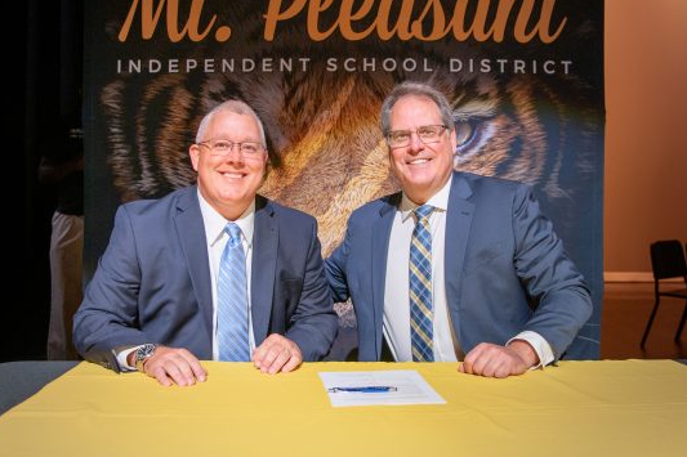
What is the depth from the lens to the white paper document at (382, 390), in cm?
163.9
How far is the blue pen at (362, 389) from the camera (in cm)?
163.3
